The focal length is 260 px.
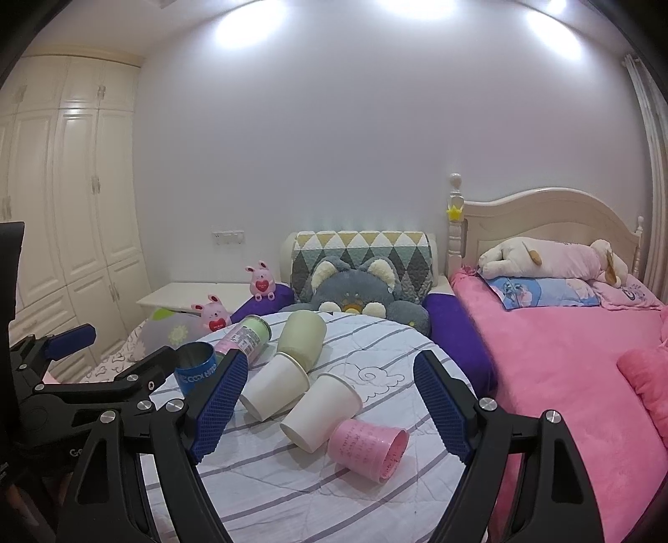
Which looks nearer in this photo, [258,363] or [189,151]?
[258,363]

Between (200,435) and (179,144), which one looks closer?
(200,435)

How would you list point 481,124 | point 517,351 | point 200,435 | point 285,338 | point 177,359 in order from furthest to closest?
point 481,124 → point 517,351 → point 285,338 → point 177,359 → point 200,435

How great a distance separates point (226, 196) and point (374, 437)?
1520 millimetres

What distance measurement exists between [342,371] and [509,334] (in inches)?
24.61

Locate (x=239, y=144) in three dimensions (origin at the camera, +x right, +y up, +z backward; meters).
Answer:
(-0.527, 0.823, -1.265)

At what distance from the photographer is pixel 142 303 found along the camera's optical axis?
139.8 centimetres

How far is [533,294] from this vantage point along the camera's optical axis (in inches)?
32.49

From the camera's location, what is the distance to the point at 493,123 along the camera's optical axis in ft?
3.015

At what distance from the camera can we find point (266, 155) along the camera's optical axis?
1.260m

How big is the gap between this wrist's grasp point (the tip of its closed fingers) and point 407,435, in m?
0.181

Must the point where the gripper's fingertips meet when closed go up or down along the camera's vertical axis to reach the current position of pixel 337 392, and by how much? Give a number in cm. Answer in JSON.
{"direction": "down", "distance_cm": 8.7}

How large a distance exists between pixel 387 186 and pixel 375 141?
24.0 cm

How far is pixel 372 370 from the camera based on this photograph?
0.404 meters

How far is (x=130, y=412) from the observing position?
0.070m

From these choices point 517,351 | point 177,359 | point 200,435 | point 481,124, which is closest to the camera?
point 200,435

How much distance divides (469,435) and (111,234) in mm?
2199

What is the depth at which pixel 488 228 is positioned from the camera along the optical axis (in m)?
1.103

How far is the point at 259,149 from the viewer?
125.4cm

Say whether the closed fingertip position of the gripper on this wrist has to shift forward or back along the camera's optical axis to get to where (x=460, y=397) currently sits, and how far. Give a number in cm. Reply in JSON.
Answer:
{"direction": "back", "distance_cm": 4.9}

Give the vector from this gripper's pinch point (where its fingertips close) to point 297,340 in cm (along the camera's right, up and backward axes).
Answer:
(-5.2, -5.0, -27.5)

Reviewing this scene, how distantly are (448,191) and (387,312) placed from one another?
692 mm

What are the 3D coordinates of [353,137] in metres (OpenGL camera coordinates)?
(0.119, 0.742, -1.131)

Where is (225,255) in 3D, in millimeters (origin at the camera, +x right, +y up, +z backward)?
(-667, 198, -1548)

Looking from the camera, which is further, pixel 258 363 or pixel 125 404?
pixel 258 363

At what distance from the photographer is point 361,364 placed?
423mm

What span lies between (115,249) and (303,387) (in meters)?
2.000
